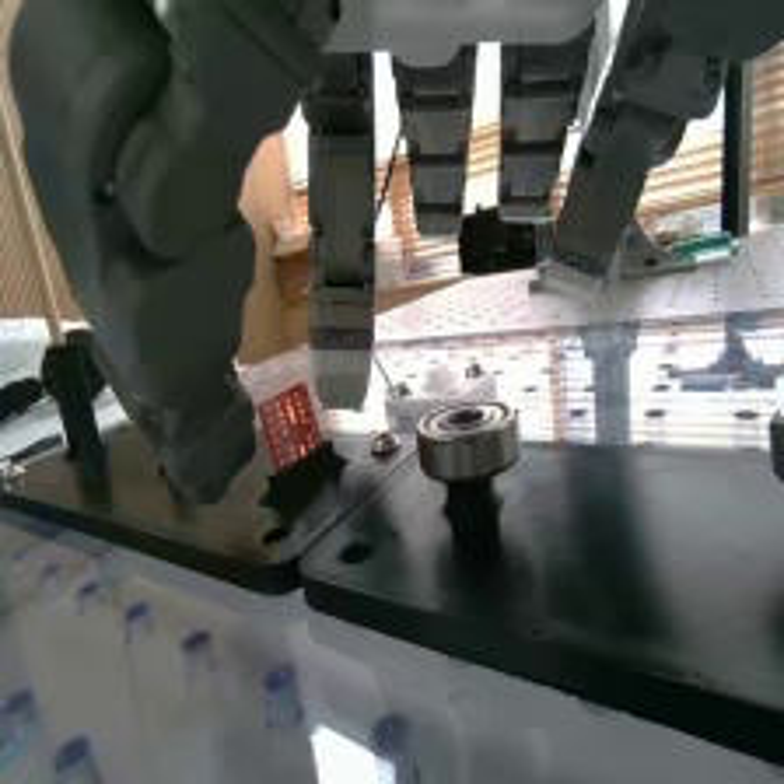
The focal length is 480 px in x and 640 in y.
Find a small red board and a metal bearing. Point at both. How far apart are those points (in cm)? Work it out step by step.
Small red board: pixel (288, 421), depth ≈ 14.7 cm
Metal bearing: pixel (463, 442), depth ≈ 10.4 cm
Offset in the image plane ≈ 4.7 cm
Depth offset = 14.7 - 10.4 = 4.3 cm
Straight-line distance = sqrt(offset in the image plane^2 + depth offset^2) = sqrt(4.7^2 + 4.3^2) = 6.4 cm
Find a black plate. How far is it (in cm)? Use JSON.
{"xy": [649, 582], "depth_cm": 8.1}
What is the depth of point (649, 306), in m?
0.318
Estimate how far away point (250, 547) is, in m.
0.119
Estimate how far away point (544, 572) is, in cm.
8.9
